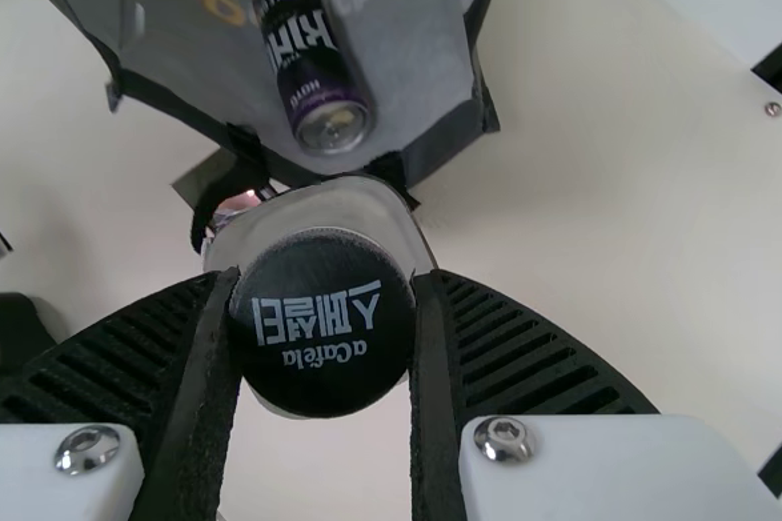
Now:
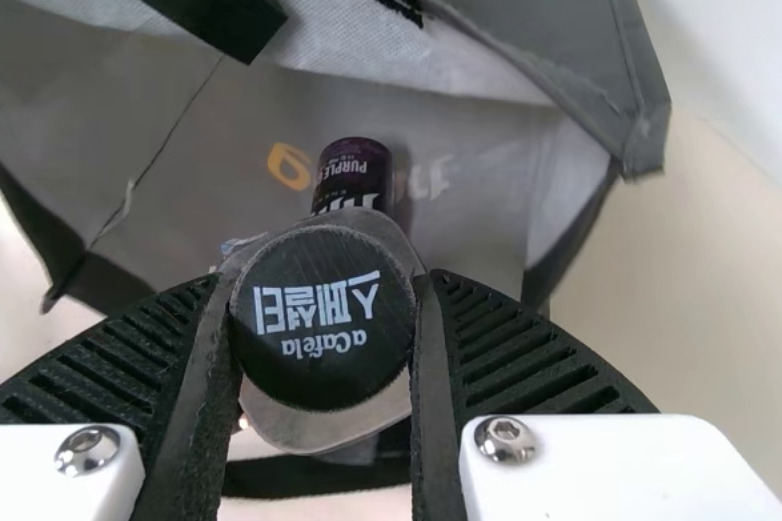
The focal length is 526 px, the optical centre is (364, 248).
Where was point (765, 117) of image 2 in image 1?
out of view
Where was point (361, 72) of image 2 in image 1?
out of view
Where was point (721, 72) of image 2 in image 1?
out of view
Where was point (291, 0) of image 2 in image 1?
out of view
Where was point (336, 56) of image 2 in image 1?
out of view
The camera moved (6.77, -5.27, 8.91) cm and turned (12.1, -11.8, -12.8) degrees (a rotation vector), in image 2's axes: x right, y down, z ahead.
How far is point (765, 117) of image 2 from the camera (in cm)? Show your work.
In image 1: out of view, so can't triangulate
Estimated depth ≈ 35.8 cm
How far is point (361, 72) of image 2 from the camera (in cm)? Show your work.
In image 1: out of view, so can't triangulate
Estimated depth ≈ 19.4 cm
